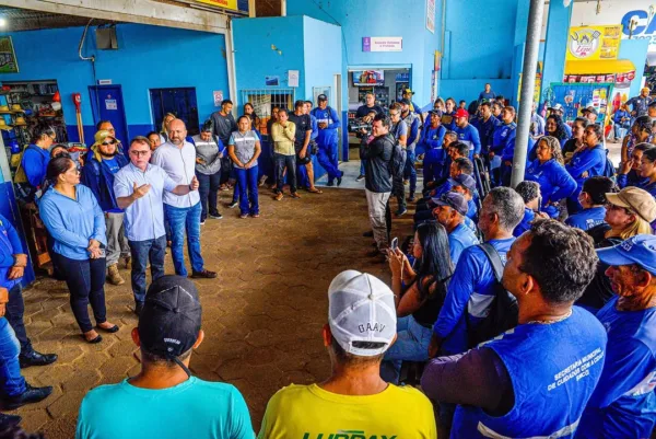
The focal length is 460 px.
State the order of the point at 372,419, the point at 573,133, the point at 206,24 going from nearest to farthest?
the point at 372,419 → the point at 573,133 → the point at 206,24

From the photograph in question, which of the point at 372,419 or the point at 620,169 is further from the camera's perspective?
the point at 620,169

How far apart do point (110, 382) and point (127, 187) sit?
1.81 metres

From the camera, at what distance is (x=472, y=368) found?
1745 mm

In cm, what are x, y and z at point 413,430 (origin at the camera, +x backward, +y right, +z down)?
(-149, 28, 69)

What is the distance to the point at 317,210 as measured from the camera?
28.7ft

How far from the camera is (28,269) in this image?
5.71 metres

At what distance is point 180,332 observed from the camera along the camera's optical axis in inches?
68.1

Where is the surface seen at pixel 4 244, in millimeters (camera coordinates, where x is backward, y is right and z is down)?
(-3475, -2460, 191)

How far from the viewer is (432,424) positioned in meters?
1.58

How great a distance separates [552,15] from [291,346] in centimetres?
1307

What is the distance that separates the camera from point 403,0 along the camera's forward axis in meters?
12.0

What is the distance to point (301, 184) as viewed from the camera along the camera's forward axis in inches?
407

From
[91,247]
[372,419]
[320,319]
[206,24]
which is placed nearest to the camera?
[372,419]

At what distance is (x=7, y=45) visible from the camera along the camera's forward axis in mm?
11305

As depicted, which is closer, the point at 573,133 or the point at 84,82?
the point at 573,133

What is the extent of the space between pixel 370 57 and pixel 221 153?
6456 millimetres

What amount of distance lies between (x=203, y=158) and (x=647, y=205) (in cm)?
623

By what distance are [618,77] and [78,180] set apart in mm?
20803

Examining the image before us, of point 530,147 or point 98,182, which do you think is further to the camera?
point 530,147

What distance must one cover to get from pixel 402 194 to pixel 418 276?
489 centimetres

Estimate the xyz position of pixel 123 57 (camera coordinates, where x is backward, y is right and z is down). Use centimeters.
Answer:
(-1055, -474, -374)

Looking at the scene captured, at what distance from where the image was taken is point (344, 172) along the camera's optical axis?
38.9 feet
